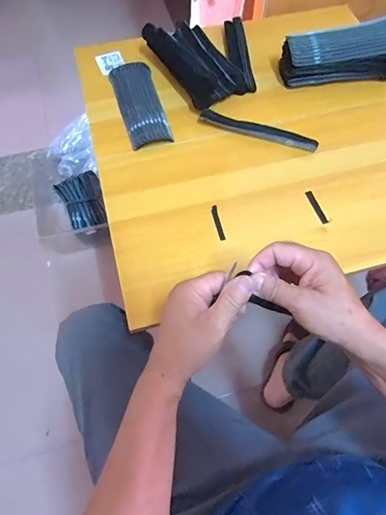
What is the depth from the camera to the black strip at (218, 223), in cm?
53.6
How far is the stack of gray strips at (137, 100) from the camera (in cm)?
64.2
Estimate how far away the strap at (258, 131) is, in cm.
59.9
